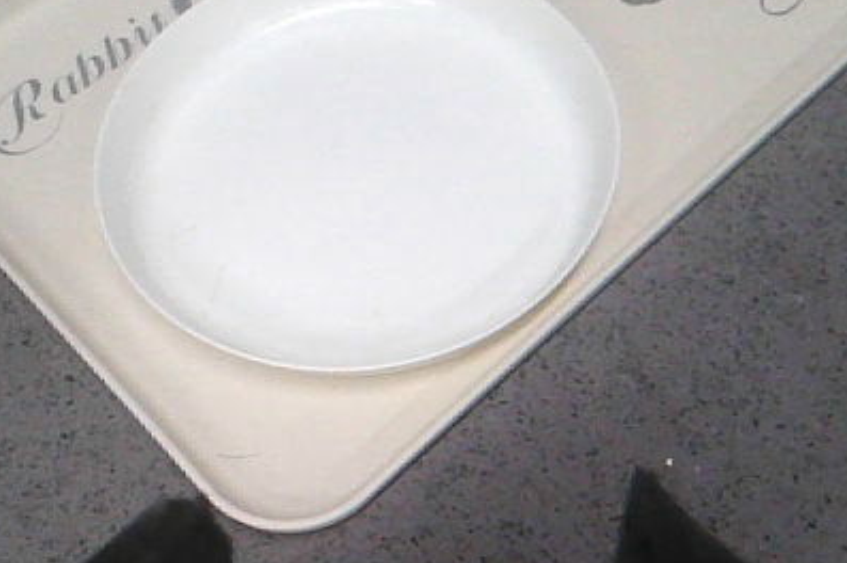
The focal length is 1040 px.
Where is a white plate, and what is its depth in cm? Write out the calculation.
Pixel: (359, 156)
Opposite edges: (97, 161), (617, 161)
Span in the image = 617 - 97 = 520 px
True span ≈ 18.3 cm
Depth = focal length · true span / span in the image = 1040 · 18.3 / 520 = 36.6 cm
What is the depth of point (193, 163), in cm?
38.9
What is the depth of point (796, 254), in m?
0.357
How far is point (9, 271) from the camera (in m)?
0.359
